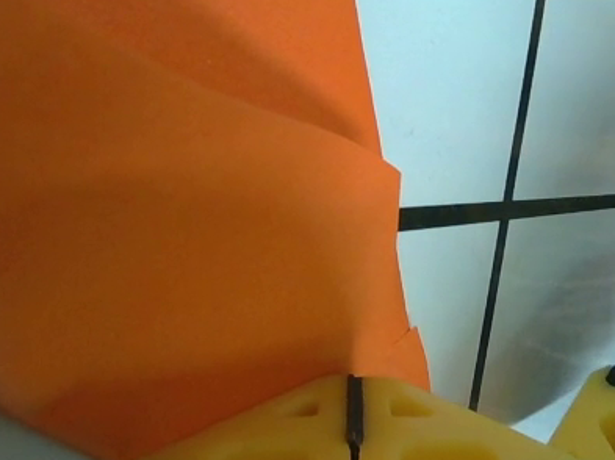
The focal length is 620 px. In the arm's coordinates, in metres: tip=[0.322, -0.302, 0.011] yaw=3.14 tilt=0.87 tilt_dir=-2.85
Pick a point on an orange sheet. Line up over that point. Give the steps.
Orange sheet: pixel (124, 191)
Going straight down, the gripper lands at: (337, 396)
Gap right in the image ≈ -0.032 m
Gap up in the image ≈ 0.040 m
Image right, in the arm's axes = (cos(yaw), sin(yaw)) = (cos(3.14), sin(3.14)) = (-1.000, 0.002)
Image up, in the arm's axes = (-sin(yaw), cos(yaw)) = (-0.002, -1.000)
Move = gap right × image right + gap up × image up = -0.032 × (-1.000, 0.002) + 0.040 × (-0.002, -1.000) = (0.032, -0.040) m
Goal = tip + move = (0.322, -0.302) + (0.032, -0.040) = (0.354, -0.342) m
Length of the move = √(0.032² + (-0.040)²) = 0.051 m
Lined up already (within 0.02 m)? 0.051 ≥ 0.02, so no
